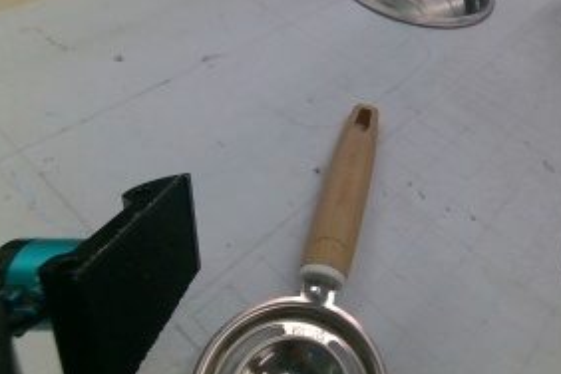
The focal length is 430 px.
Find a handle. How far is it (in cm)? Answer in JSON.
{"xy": [335, 227], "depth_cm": 19.5}
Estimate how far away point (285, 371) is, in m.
0.167
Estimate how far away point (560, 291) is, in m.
0.213
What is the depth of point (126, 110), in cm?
24.8
